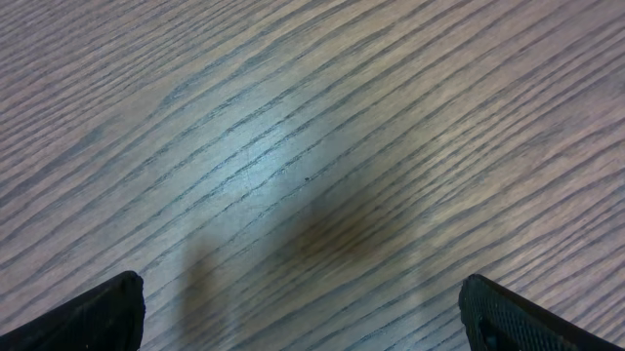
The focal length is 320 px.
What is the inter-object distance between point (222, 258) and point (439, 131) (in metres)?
0.120

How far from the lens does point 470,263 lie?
149mm

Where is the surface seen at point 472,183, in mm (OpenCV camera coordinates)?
(78, 5, 152)

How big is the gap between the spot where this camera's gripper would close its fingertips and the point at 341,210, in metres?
0.059

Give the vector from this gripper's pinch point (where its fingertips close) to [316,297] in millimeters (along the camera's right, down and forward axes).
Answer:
(4, 22, 51)

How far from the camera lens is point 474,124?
154mm

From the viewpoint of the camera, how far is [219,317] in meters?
0.144

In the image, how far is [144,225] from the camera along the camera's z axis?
0.480 feet

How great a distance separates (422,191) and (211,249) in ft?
0.337

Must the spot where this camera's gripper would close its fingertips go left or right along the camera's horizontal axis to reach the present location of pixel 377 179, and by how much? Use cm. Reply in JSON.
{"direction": "right", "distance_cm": 3.2}

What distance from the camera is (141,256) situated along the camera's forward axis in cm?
14.5

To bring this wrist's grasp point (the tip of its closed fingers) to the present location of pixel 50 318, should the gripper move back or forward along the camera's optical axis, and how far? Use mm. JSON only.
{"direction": "back", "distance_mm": 31}

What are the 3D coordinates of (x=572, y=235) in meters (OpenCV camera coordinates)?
(0.127, 0.029, 0.151)

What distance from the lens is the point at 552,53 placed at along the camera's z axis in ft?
0.518

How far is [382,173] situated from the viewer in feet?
0.495

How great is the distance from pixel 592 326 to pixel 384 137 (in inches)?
5.18

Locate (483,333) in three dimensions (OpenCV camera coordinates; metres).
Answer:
(0.046, 0.043, 0.084)

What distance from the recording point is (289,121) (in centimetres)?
15.2

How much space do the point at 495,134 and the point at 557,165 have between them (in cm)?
3.4

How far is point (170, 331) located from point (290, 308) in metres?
0.055

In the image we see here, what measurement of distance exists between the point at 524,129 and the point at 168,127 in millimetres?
173

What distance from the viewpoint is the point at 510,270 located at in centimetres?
14.9
